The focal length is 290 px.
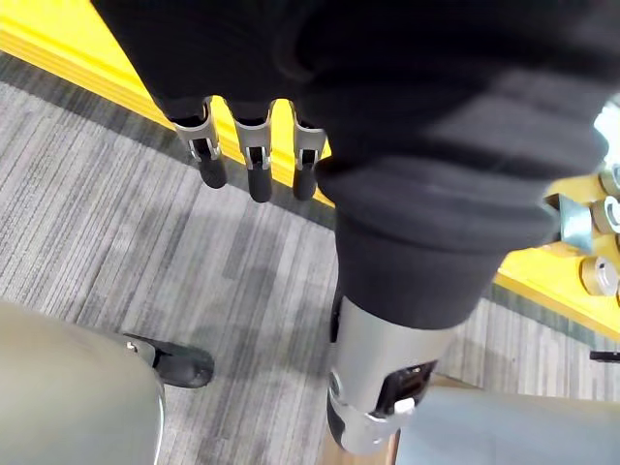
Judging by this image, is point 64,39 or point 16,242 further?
point 16,242

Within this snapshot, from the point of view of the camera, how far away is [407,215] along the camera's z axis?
0.177 feet

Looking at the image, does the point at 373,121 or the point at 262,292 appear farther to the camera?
the point at 262,292

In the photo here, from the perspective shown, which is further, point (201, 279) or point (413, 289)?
point (201, 279)

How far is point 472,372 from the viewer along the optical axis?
2.512 ft

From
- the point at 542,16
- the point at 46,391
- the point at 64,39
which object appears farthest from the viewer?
the point at 64,39

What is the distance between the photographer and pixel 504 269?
57.8 cm

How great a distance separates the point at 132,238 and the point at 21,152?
235 mm

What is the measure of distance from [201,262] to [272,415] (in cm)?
33.3

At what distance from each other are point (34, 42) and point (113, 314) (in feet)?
1.352

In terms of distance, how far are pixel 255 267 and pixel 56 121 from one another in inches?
17.96

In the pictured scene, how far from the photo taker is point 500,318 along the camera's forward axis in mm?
845

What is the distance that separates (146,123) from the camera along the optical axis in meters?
0.599

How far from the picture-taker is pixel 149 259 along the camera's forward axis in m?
0.552

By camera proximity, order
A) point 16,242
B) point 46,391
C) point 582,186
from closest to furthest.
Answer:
point 46,391
point 16,242
point 582,186

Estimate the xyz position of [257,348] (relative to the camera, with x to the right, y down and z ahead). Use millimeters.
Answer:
(-121, 213, 592)

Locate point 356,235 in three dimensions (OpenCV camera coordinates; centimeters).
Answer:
(0.9, -0.2, 6.4)

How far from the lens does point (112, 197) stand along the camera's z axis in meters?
0.551

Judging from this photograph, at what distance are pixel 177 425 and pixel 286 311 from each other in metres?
0.273

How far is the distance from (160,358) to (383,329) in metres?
0.567

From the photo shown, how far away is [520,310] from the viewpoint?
88.6cm

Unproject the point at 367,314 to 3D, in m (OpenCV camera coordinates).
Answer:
(0.012, 0.017, 0.070)

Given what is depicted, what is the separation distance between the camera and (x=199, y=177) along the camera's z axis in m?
0.617
